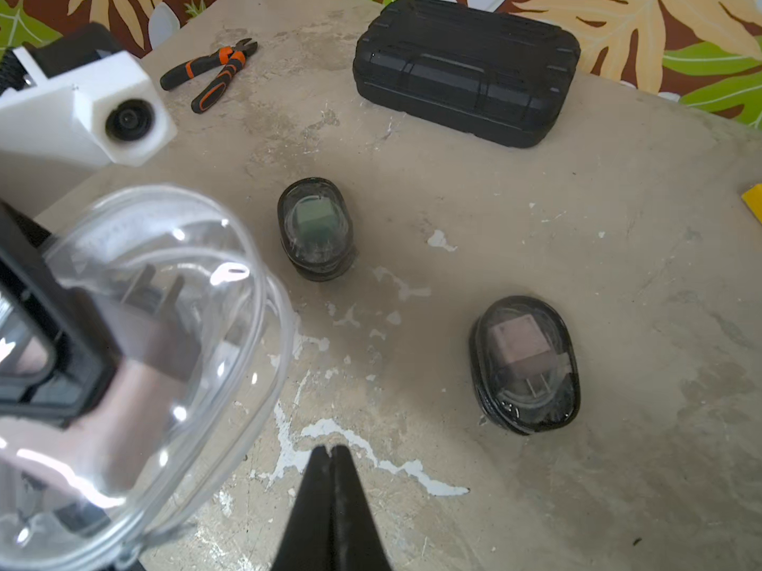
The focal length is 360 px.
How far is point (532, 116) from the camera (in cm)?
38.4
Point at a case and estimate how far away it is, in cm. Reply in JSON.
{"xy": [476, 71], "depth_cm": 39.7}
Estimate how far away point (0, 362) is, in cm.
9.9
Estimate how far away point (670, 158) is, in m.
0.406
